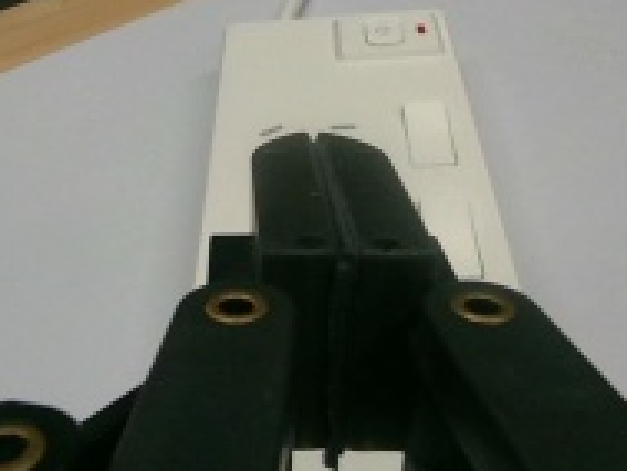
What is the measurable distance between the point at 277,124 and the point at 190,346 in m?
0.178

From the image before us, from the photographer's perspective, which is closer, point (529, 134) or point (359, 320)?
point (359, 320)

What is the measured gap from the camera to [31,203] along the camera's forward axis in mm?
260

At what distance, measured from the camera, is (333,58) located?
0.267 meters

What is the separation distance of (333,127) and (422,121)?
0.029 m

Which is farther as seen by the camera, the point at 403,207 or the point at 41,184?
the point at 41,184

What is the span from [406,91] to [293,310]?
186 millimetres

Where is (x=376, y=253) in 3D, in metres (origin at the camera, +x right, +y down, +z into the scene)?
(0.007, 0.002, 0.084)

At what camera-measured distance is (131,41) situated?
0.335 m

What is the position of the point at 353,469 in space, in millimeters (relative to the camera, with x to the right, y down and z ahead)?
(8, 51, 158)

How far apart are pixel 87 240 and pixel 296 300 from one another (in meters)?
0.176

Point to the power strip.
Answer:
(389, 137)

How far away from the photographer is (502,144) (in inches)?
10.50

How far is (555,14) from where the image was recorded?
326mm

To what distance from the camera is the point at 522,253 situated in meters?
0.230

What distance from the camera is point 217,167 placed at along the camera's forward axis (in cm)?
23.0

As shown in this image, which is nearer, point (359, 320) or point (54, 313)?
point (359, 320)

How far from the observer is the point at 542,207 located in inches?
9.58
